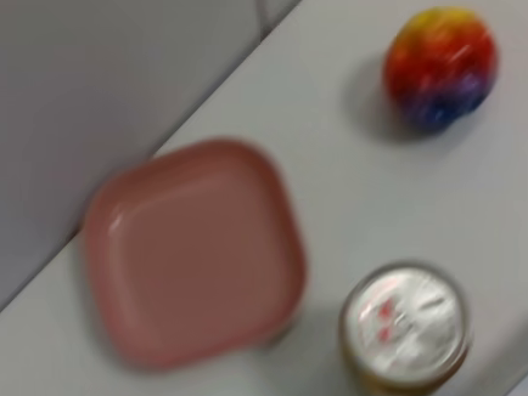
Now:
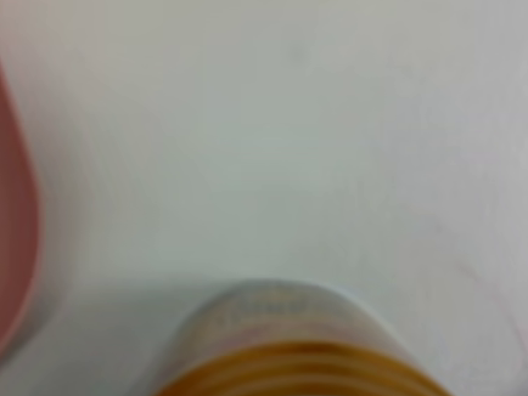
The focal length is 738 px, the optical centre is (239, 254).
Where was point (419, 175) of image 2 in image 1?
[433, 261]
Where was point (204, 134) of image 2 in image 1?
[352, 250]
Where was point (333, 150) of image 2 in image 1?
[399, 253]
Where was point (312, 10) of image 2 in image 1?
[387, 207]
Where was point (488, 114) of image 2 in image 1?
[456, 238]
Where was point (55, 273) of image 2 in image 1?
[299, 302]
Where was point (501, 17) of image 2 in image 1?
[455, 205]
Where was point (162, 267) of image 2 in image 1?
[339, 299]
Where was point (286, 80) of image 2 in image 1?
[380, 230]
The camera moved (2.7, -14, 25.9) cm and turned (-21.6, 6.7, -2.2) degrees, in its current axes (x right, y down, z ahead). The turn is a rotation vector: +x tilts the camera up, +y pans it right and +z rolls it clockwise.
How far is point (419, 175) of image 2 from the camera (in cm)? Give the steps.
Match in image 1: (433, 261)
Lens distortion: small
Without the rotation = (433, 261) rotated by (21.6, -6.7, 2.2) degrees = (357, -21)
Disparity in y = -21 − 175 = -196 px
Pixels from centre = -21 − 254 = -275 px
Depth = (focal length × move down − pixels from centre × move ahead) ÷ disparity = (738 × (-14) − (-275) × 25.9) ÷ (-196) = (-10332 − (-7122.5)) ÷ (-196) = -3209.5 ÷ (-196) = 16.4 cm
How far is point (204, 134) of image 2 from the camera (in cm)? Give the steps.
Match in image 1: (352, 250)
Lens distortion: small
Without the rotation = (352, 250) rotated by (21.6, -6.7, 2.2) degrees = (275, -38)
Disparity in y = -38 − 134 = -172 px
Pixels from centre = -38 − 254 = -292 px
Depth = (focal length × move down − pixels from centre × move ahead) ÷ disparity = (738 × (-14) − (-292) × 25.9) ÷ (-172) = (-10332 − (-7562.8)) ÷ (-172) = -2769.2 ÷ (-172) = 16.1 cm
